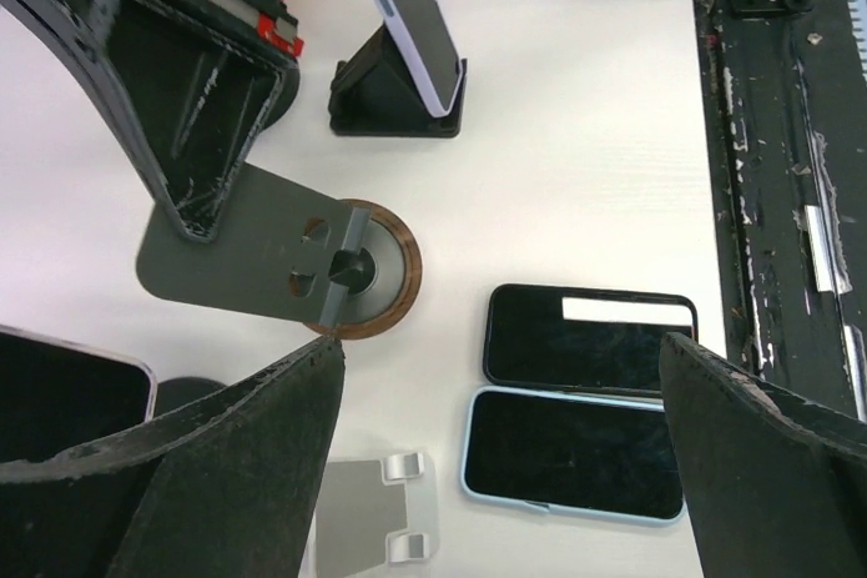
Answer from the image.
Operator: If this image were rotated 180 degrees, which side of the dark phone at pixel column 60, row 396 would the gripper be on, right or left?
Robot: Left.
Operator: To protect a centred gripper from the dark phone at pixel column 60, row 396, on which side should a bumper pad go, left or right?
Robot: Left.
